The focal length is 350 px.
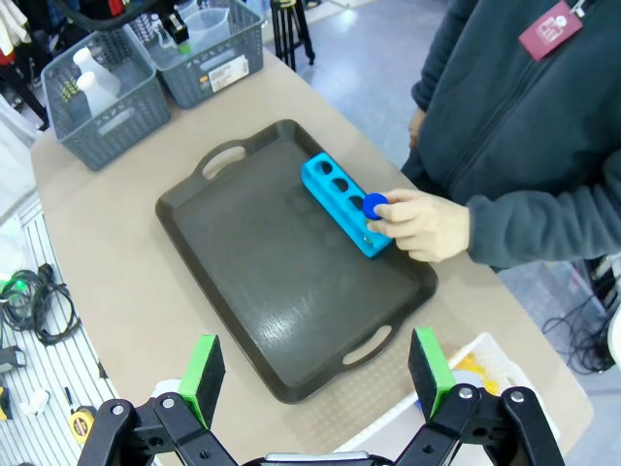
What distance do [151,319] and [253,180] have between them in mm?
283

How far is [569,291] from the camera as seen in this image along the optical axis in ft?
4.461

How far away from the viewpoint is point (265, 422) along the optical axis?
448 millimetres

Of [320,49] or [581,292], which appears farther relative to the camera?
[320,49]

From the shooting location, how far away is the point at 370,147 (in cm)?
60.6

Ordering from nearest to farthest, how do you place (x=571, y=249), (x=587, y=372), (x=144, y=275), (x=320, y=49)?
(x=571, y=249) → (x=144, y=275) → (x=587, y=372) → (x=320, y=49)

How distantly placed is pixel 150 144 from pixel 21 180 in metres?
1.588

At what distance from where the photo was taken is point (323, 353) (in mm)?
479

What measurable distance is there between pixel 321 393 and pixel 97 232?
0.473 meters

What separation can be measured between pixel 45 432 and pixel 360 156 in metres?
0.898

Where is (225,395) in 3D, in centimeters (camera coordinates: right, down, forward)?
(-12.3, 22.4, 46.2)

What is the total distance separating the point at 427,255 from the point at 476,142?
191 mm

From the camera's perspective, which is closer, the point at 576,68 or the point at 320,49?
the point at 576,68

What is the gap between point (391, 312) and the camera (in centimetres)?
49.7

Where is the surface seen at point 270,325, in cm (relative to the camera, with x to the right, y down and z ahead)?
(-5.9, 12.4, 49.4)

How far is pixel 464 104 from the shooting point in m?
0.458

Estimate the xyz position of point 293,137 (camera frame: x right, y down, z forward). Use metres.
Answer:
(-0.031, -0.182, 0.609)

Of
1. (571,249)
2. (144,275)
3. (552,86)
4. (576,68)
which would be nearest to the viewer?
(576,68)

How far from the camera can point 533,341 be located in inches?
18.67

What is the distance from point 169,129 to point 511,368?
714mm

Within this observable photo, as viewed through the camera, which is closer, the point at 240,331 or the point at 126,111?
the point at 240,331

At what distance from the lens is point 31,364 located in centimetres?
59.4

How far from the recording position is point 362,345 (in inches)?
18.88
